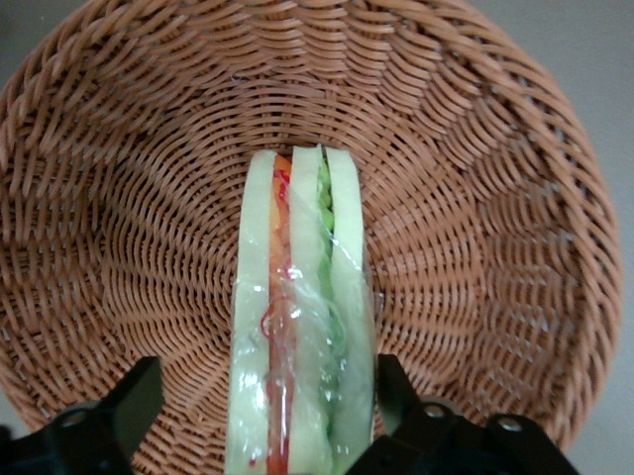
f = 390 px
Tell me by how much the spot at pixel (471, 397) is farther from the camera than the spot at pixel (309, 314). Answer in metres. About 0.065 metres.
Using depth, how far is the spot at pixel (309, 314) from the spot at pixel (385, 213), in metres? About 0.078 metres.
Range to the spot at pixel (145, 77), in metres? About 0.176 metres.
